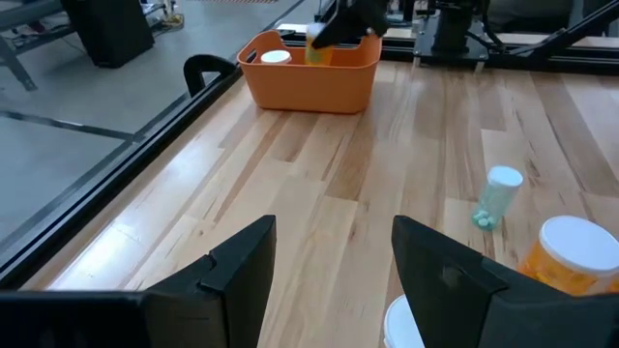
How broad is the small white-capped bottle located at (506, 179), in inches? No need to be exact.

Roughly 1 in.

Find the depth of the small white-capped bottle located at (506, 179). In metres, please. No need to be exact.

Depth: 0.26 m.

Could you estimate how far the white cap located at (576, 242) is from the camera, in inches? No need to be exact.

8 in from the camera.

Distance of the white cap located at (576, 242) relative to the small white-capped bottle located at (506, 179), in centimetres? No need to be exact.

The distance is about 7 cm.

